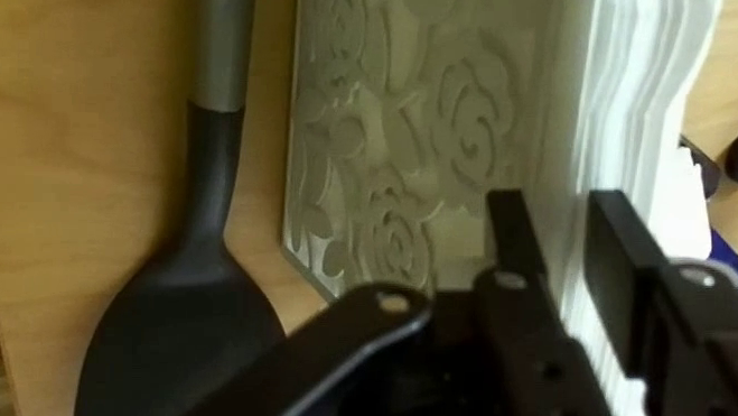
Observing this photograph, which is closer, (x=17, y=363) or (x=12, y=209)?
(x=12, y=209)

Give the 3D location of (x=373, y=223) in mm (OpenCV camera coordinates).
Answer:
(2, 5, 260)

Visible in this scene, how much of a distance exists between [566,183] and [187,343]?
8.23 inches

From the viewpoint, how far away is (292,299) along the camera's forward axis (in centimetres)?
36.2

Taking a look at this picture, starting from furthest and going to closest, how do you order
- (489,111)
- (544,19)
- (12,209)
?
(12,209) > (489,111) > (544,19)

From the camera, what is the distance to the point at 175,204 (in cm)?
32.1

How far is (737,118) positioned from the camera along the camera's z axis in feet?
1.401

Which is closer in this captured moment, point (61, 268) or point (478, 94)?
point (478, 94)

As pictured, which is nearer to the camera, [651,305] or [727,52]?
[651,305]

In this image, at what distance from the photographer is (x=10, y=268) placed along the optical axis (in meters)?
0.308

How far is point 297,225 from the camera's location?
0.329 m

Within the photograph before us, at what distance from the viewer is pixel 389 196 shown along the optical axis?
0.245 metres

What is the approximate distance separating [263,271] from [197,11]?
0.120m

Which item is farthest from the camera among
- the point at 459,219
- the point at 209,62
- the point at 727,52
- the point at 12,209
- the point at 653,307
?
the point at 727,52

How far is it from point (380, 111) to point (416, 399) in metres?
0.135

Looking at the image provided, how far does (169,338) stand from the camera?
331 mm

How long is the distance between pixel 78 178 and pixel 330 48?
10.4cm

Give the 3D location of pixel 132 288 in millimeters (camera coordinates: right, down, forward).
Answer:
(-90, 30, 325)

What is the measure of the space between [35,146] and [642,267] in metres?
0.225

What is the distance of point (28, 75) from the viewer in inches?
11.02

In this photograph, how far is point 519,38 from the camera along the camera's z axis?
0.560 ft

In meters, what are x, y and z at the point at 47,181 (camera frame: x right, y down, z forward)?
(-0.113, -0.010, 0.298)

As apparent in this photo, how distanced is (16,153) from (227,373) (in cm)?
11.8
